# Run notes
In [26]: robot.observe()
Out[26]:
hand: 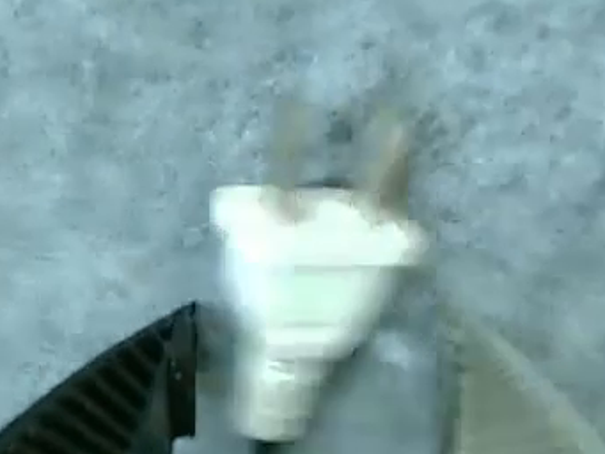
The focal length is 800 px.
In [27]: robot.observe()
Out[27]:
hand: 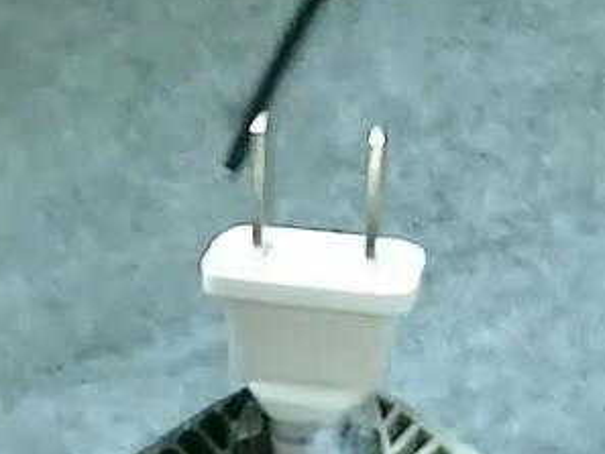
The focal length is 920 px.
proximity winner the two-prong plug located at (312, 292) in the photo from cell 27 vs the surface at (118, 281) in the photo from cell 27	the two-prong plug located at (312, 292) in the photo from cell 27
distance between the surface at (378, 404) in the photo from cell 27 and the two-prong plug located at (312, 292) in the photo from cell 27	21 mm
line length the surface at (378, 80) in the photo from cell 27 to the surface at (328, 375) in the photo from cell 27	127 mm
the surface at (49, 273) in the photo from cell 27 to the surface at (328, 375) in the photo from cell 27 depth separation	133 mm
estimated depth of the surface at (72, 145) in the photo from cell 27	264 mm
